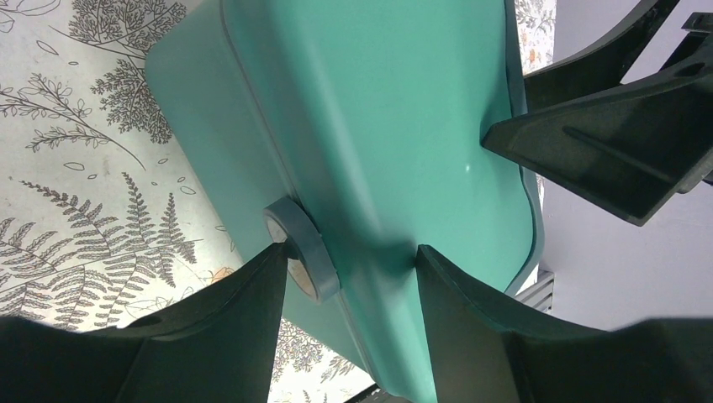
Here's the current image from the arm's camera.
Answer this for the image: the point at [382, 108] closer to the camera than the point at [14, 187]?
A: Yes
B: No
A
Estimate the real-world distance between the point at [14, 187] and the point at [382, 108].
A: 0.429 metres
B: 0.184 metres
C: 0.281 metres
B
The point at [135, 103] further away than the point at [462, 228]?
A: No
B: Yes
B
